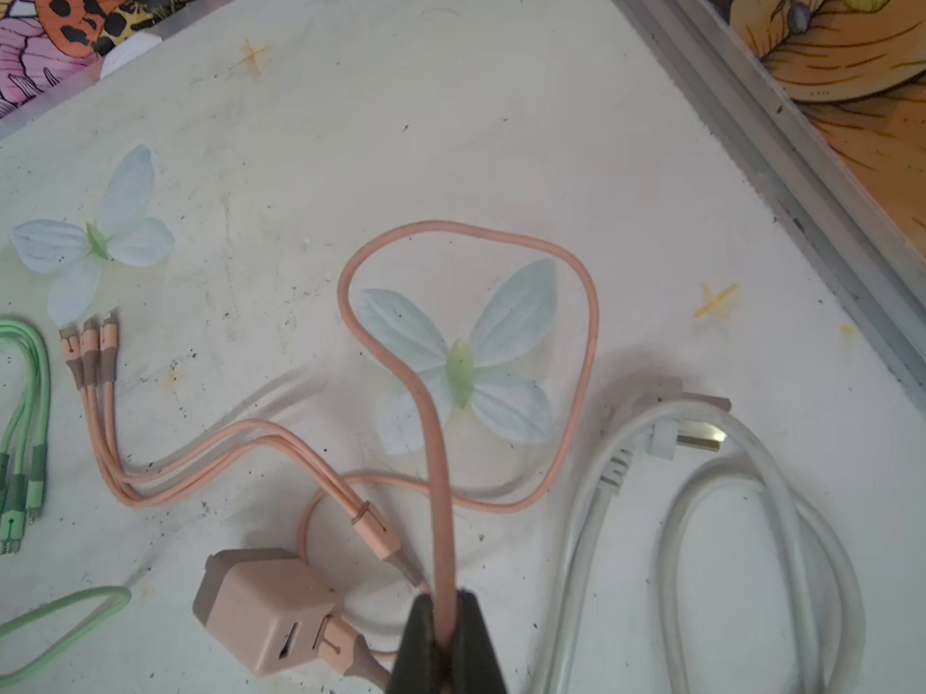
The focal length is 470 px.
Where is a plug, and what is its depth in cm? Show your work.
Location: (265, 603)
Edges: (212, 555), (317, 651)
Apparent size = sqrt((317 - 212)^2 + (651 - 555)^2) = 142 px
Actual size: about 5.8 cm
Distance from the camera = focal length * actual size / apparent size = 470 * 5.8 / 142 = 19.2 cm
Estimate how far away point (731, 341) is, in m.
0.213
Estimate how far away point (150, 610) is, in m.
0.232
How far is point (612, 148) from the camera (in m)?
0.245
